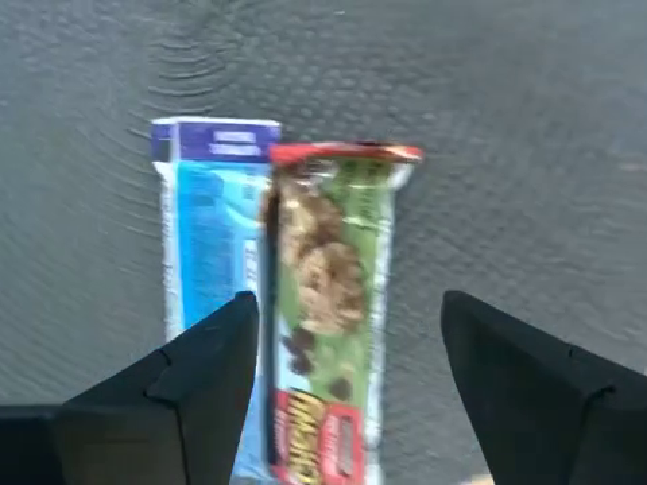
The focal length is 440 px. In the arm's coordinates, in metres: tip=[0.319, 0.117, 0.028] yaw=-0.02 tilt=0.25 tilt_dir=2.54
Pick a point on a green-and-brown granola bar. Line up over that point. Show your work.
Green-and-brown granola bar: at (334, 310)
Spot straight below the gripper: (369, 291)
Offset right in the picture ≈ -0.010 m
Offset up in the picture ≈ -0.006 m
Picture right, in the arm's axes = (cos(yaw), sin(yaw)) = (cos(-0.02), sin(-0.02)) = (1.000, -0.020)
Picture up, in the arm's axes = (-sin(yaw), cos(yaw)) = (0.020, 1.000)
Move = offset right * picture right + offset up * picture up = -0.010 * (1.000, -0.020) + (-0.006) * (0.020, 1.000) = (-0.010, -0.006) m
Goal = tip + move = (0.319, 0.117) + (-0.010, -0.006) = (0.309, 0.111) m
Length of the move = sqrt((-0.010)^2 + (-0.006)^2) = 0.012 m
Lined up to begin with (within 0.02 m)? 0.012 < 0.02, so yes
